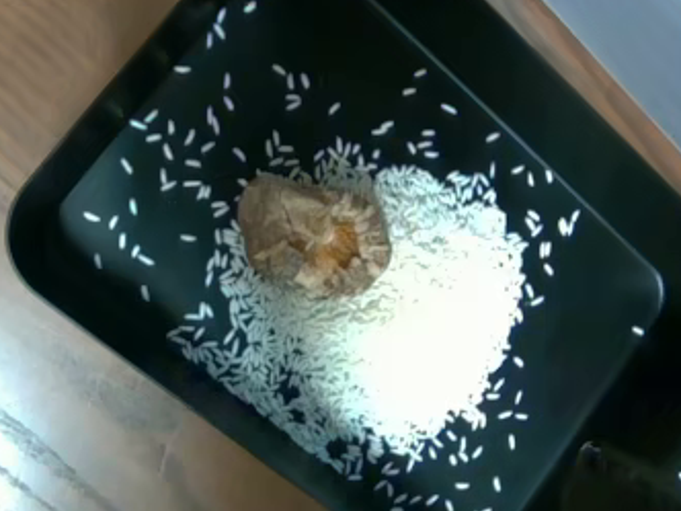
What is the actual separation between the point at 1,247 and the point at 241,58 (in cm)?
12.1

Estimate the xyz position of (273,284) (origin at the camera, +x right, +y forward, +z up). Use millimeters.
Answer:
(-29, 276, -12)

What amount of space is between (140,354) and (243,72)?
0.120m

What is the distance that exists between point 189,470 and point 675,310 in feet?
0.793

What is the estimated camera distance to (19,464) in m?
0.248

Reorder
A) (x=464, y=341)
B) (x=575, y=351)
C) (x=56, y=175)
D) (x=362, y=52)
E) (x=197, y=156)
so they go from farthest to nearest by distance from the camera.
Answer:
(x=575, y=351) > (x=464, y=341) > (x=362, y=52) > (x=197, y=156) > (x=56, y=175)

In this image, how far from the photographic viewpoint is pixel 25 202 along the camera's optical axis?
0.753 ft

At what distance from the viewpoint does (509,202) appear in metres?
0.313

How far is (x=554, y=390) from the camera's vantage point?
329mm

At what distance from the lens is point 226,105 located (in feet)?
0.873

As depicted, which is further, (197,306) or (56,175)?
(197,306)

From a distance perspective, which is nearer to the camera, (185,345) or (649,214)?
(185,345)

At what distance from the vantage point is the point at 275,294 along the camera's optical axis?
27.7 cm

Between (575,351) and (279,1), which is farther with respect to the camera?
(575,351)

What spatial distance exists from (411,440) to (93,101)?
19.8 cm

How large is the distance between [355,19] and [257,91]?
0.176ft

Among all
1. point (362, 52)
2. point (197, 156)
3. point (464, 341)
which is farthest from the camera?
point (464, 341)

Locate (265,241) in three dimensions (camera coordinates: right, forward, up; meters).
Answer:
(-0.030, 0.259, 0.006)

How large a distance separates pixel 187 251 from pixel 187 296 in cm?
1.8

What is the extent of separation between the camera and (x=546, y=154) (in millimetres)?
316

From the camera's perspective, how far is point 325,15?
279mm

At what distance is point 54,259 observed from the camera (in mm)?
244

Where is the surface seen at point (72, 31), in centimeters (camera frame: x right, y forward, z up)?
(-10.5, 24.7, 8.8)
